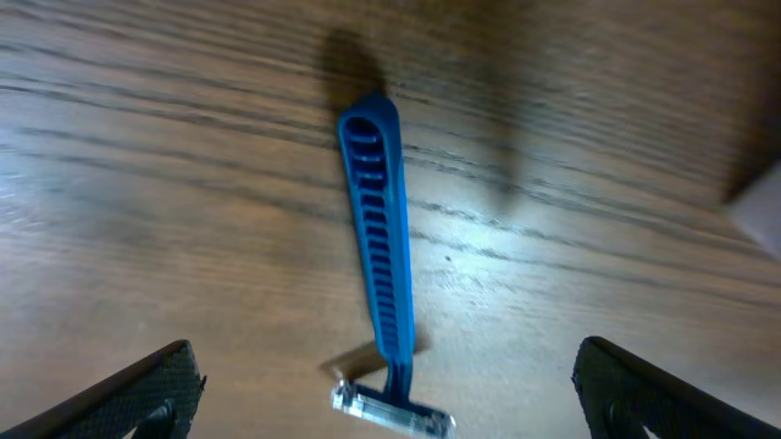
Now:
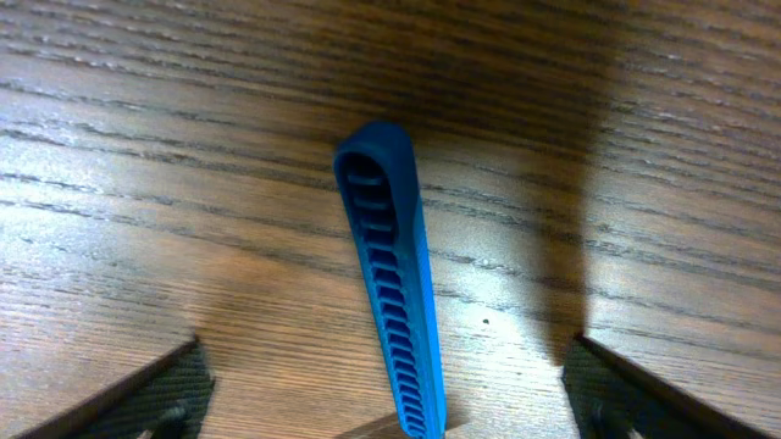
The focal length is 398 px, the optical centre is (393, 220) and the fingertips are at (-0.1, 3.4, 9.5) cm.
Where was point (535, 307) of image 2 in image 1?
[486, 246]
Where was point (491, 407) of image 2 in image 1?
[449, 334]
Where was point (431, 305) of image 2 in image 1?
[407, 244]
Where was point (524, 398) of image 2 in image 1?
[476, 324]
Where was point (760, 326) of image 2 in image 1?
[651, 259]
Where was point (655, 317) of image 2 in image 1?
[577, 254]
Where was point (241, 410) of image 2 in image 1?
[236, 345]
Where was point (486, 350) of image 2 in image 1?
[447, 283]
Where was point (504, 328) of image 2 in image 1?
[462, 264]
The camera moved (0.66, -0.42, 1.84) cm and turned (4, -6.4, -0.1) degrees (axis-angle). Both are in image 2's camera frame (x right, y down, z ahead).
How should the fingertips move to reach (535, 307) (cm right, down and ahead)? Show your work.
Match in image 1: (486, 246)
Lens distortion: small
Without the rotation = (486, 246) rotated by (-4, 6.4, 0.1) degrees = (535, 276)
Parallax in y = 276 - 307 = -31 px
Pixels from centre = 276 - 220 = 56 px
Depth = (focal length · move down - pixels from centre · move ahead) / parallax = (398 · (-0.42) - 56 · 1.84) / (-31) = (-167.16 - 103.04) / (-31) = -270.2 / (-31) = 8.7 cm
Right of the camera = (x - centre x) · depth / focal length = (535 - 393) · 8.7 / 398 = 3.1 cm
Down from the camera = (y - centre y) · depth / focal length = (307 - 220) · 8.7 / 398 = 1.9 cm
Offset = (right, down, depth) - fingertips = (3.1, 1.9, 8.7) - (-0.1, 3.4, 9.5) = (3.2, -1.5, -0.8) cm
Would the fingertips close on that exact spot? maybe
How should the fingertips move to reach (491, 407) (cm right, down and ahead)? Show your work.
Match in image 1: (449, 334)
Lens distortion: small
Without the rotation = (449, 334) rotated by (-4, 6.4, 0.1) degrees = (497, 368)
Parallax in y = 368 - 407 = -39 px
Pixels from centre = 368 - 220 = 148 px
Depth = (focal length · move down - pixels from centre · move ahead) / parallax = (398 · (-0.42) - 148 · 1.84) / (-39) = (-167.16 - 272.32) / (-39) = -439.48 / (-39) = 11.3 cm
Right of the camera = (x - centre x) · depth / focal length = (491 - 393) · 11.3 / 398 = 2.8 cm
Down from the camera = (y - centre y) · depth / focal length = (407 - 220) · 11.3 / 398 = 5.3 cm
Offset = (right, down, depth) - fingertips = (2.8, 5.3, 11.3) - (-0.1, 3.4, 9.5) = (2.9, 1.9, 1.8) cm
Would the fingertips close on that exact spot? no
